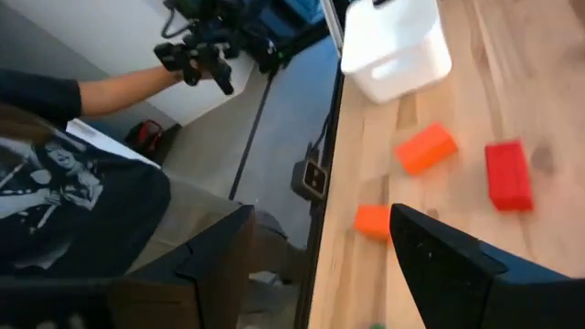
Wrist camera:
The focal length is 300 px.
Between pixel (232, 163) and pixel (354, 96), the one lying at greater depth is pixel (232, 163).
The photo places pixel (441, 53) at a depth of 384 mm.
From the lens, pixel (424, 203) is about 339 mm away.
Measured from the camera, pixel (149, 22) is 2542 mm away.
Pixel (197, 261) has a depth from the camera of 65 mm.
